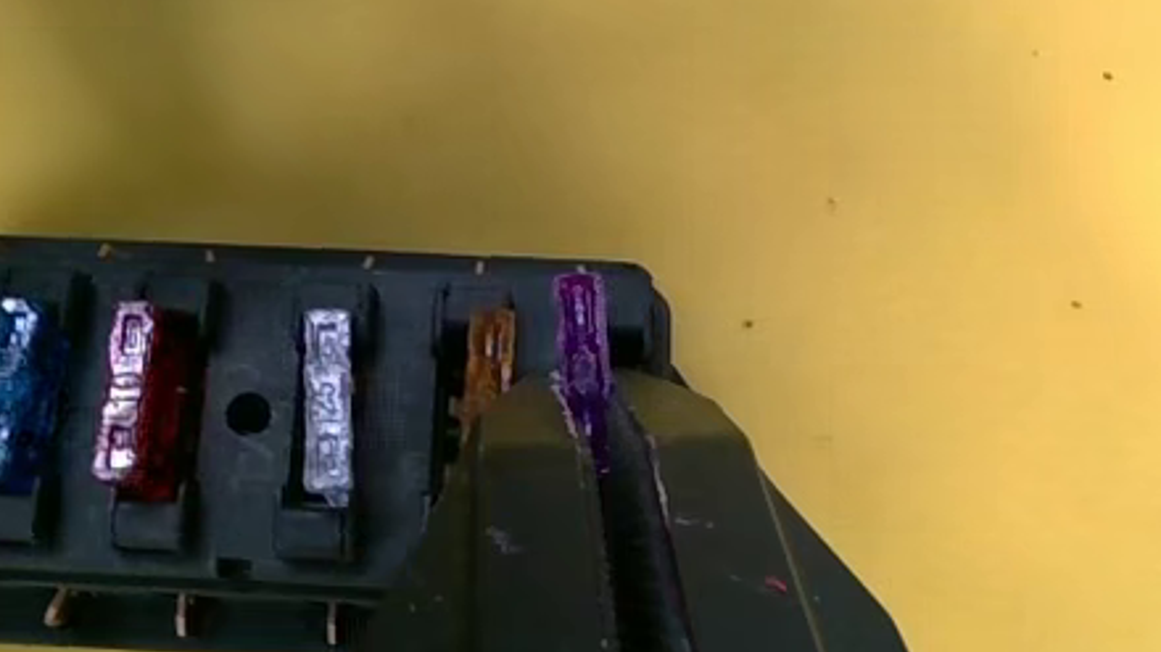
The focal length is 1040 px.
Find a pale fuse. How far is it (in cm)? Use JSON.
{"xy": [328, 405], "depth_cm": 10.3}
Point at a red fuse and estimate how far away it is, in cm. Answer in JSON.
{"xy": [141, 397], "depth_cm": 10.2}
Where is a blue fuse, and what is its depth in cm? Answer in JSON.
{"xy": [6, 386], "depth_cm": 10.3}
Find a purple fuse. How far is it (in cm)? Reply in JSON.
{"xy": [576, 336], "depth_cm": 10.1}
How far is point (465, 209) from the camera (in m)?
0.142
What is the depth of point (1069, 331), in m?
0.137
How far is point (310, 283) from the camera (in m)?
0.110
